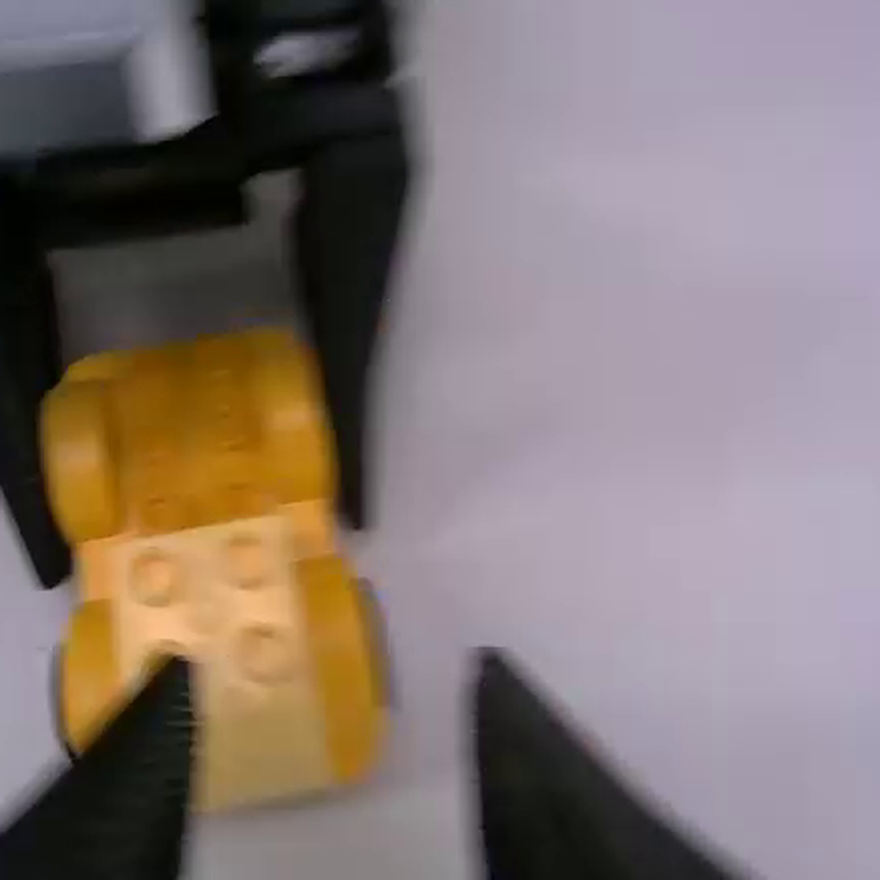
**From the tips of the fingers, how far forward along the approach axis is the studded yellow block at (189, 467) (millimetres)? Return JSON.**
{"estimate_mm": 58}

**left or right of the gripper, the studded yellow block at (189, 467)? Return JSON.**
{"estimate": "left"}

